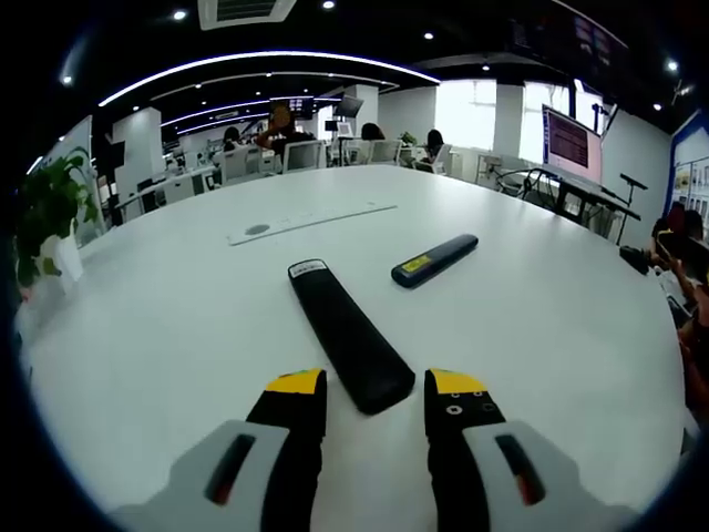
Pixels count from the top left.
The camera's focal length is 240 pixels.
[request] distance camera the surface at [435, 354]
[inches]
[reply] Roughly 5.7 inches.
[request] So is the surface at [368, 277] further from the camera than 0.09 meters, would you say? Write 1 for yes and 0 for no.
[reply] 1
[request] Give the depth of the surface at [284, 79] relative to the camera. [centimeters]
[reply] Its depth is about 382.4 centimeters.
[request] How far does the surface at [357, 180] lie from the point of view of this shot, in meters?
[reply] Around 0.649 meters.
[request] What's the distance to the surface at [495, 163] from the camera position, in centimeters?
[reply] That's 358.1 centimeters.
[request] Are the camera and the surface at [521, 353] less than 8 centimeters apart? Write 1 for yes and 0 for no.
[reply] 0
